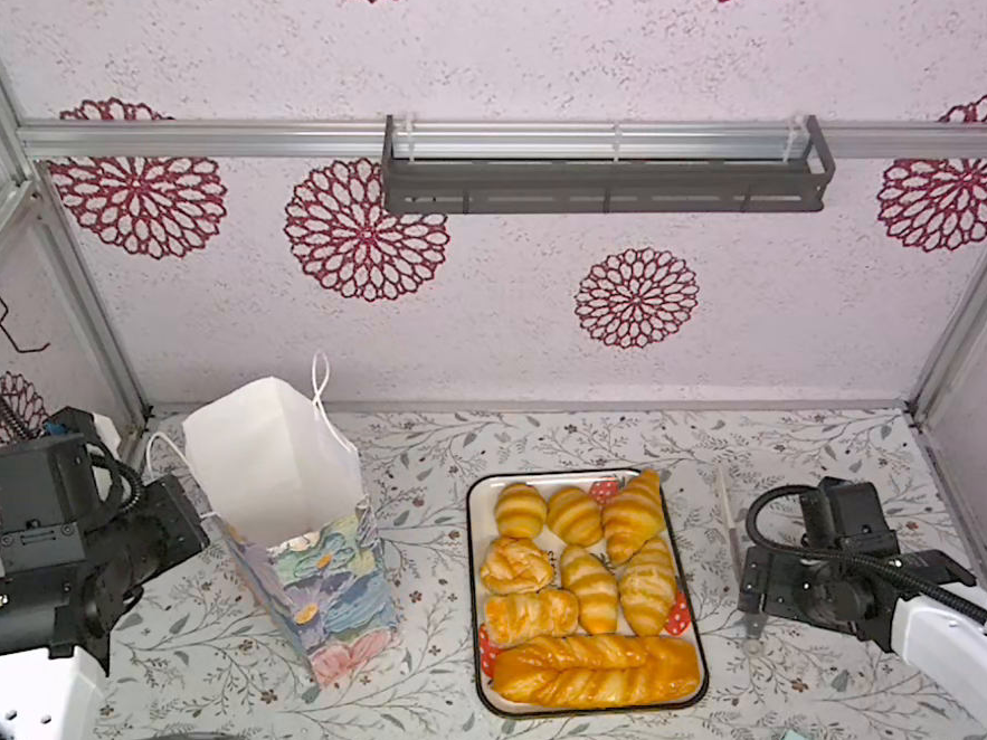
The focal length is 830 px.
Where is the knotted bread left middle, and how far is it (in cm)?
(509, 565), 101.3 cm
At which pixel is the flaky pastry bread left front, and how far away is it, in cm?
(514, 615), 96.0 cm
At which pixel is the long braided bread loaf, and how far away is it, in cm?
(549, 671), 92.6 cm
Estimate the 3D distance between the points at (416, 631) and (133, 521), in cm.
44.2
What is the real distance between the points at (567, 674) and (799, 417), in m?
0.582
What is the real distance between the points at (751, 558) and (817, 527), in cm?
12.2
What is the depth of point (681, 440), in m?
1.206
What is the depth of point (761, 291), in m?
1.140
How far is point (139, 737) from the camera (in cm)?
92.4
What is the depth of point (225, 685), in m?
0.960
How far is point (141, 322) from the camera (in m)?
1.160
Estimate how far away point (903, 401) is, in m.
1.282
